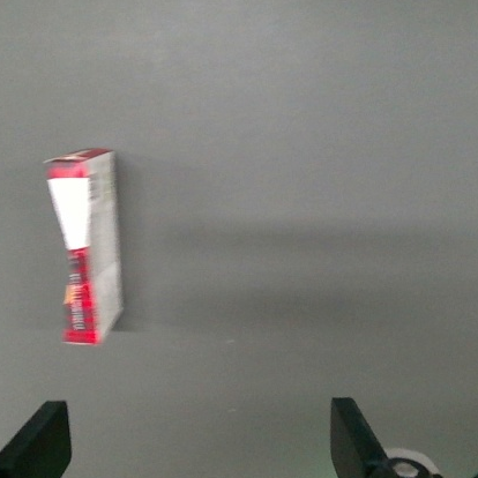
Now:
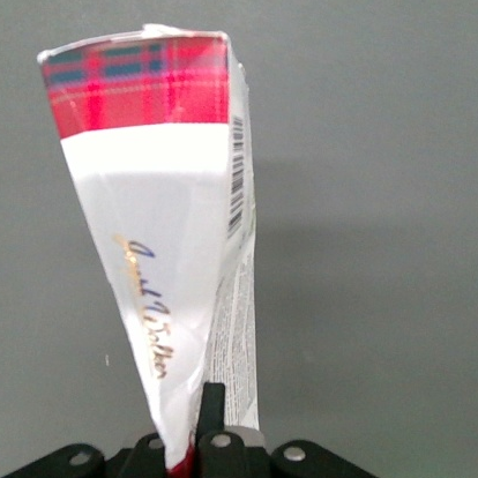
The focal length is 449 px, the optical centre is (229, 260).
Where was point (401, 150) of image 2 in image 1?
[294, 195]
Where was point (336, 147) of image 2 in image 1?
[247, 190]
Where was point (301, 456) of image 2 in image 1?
on the gripper
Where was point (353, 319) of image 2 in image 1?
[264, 315]
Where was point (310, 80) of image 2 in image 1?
[227, 144]
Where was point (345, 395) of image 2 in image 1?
[260, 372]
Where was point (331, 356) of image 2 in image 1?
[248, 341]
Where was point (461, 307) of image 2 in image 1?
[345, 311]
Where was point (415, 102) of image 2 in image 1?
[303, 162]
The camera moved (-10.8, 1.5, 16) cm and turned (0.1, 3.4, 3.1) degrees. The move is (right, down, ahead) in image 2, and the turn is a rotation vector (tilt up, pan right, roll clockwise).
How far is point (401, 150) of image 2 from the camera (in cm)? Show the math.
Same point in image 1: (294, 195)
Lens distortion: small
Corrected for the turn = (294, 195) rotated by (-0.1, -3.4, -3.1) degrees = (263, 194)
Parallax in x = 263 - 401 = -138 px
Pixels from centre = 263 - 229 = 34 px
Depth = (focal length * move right - pixels from centre * move ahead) / parallax = (449 * (-10.8) - 34 * 16) / (-138) = (-4849.2 - 544) / (-138) = -5393.2 / (-138) = 39.1 cm
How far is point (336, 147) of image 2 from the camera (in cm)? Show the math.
Same point in image 1: (247, 190)
Lens distortion: small
Corrected for the turn = (247, 190) rotated by (-0.1, -3.4, -3.1) degrees = (217, 191)
Parallax in x = 217 - 336 = -119 px
Pixels from centre = 217 - 229 = -12 px
Depth = (focal length * move right - pixels from centre * move ahead) / parallax = (449 * (-10.8) - (-12) * 16) / (-119) = (-4849.2 - (-192)) / (-119) = -4657.2 / (-119) = 39.1 cm
